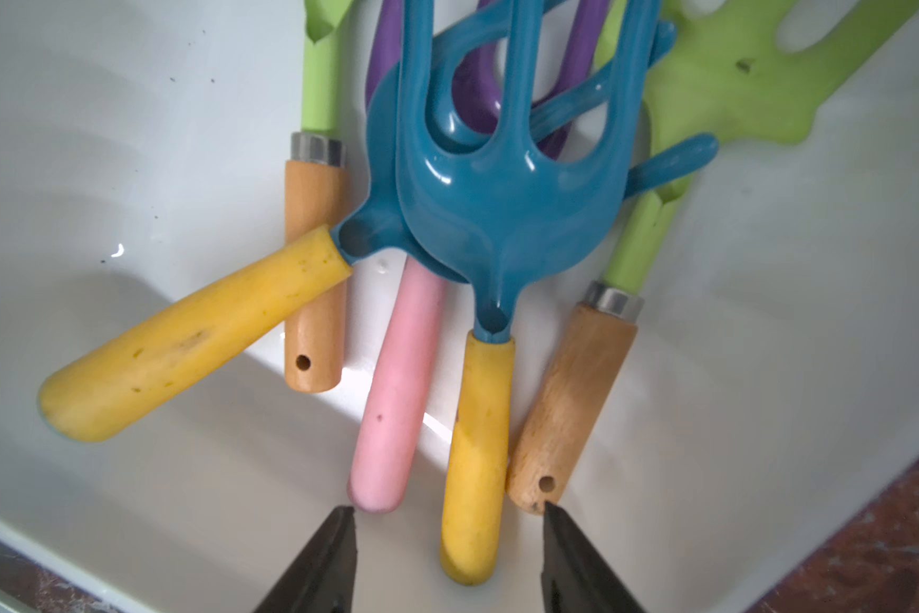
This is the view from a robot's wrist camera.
<question>Sorting the pink handle at 394,414 and the wooden handle at 569,404 by pixel x in ascending order, which comes first, the pink handle at 394,414 or the wooden handle at 569,404?
1) the pink handle 2) the wooden handle</question>
<answer>1) the pink handle</answer>
<question>In a pixel editor, which arrow, left or right, would you hold to drag a marker placed on the pink handle at 394,414 over to the wooden handle at 569,404?
1) left 2) right</question>
<answer>2) right</answer>
